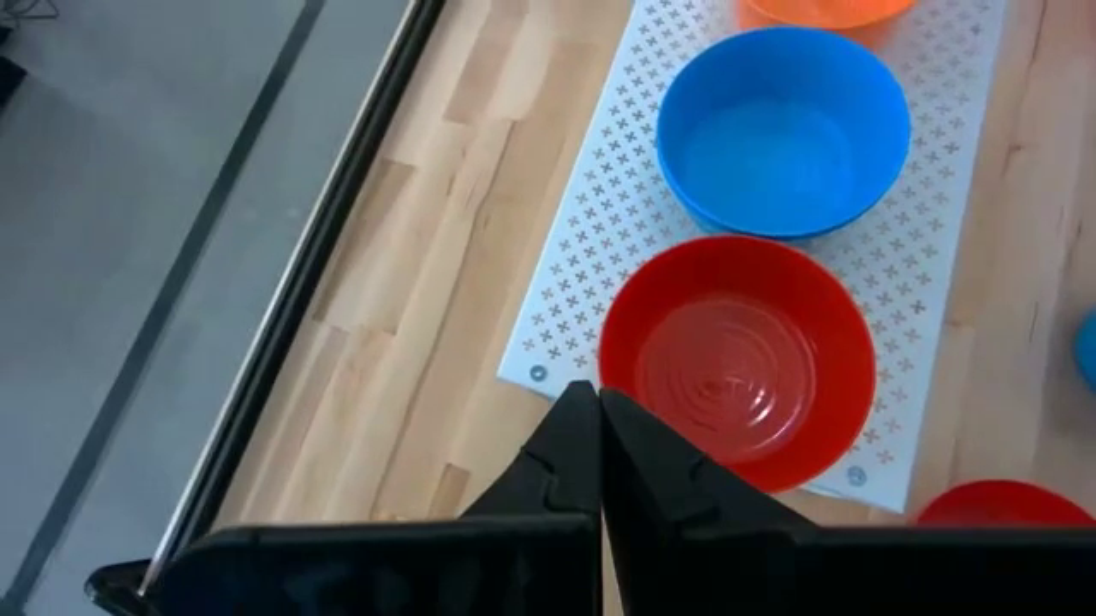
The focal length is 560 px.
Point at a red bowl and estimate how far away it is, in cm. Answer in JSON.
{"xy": [737, 339], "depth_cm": 28.0}
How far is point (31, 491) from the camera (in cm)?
151.8
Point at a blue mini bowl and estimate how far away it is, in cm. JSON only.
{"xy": [781, 139], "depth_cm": 31.4}
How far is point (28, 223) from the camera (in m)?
1.809
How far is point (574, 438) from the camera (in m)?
0.081
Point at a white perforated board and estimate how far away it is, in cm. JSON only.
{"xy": [622, 221], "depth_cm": 33.2}
